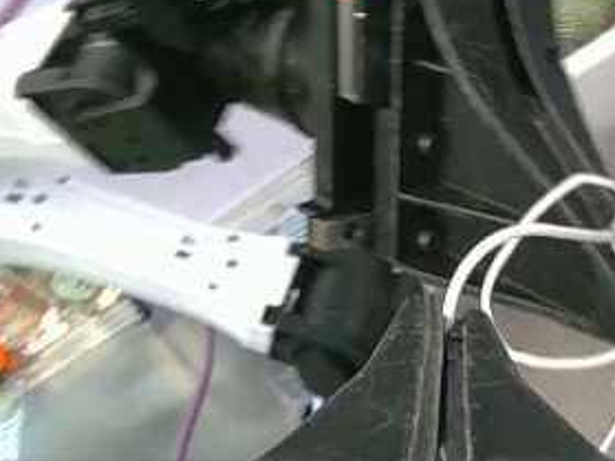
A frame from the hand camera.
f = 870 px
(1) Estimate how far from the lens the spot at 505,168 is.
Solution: Measured from the camera, the spot at 505,168 is 227 millimeters away.
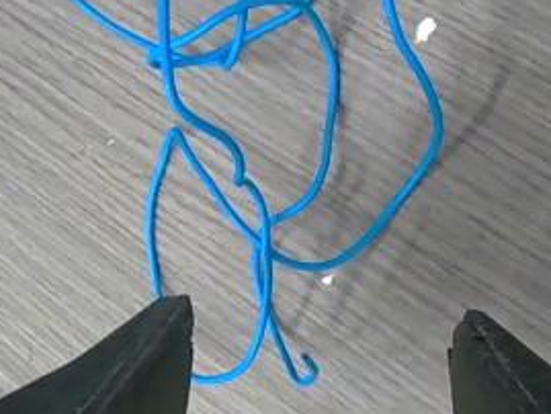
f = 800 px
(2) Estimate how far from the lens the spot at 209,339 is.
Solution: Measured from the camera, the spot at 209,339 is 212 millimeters away.
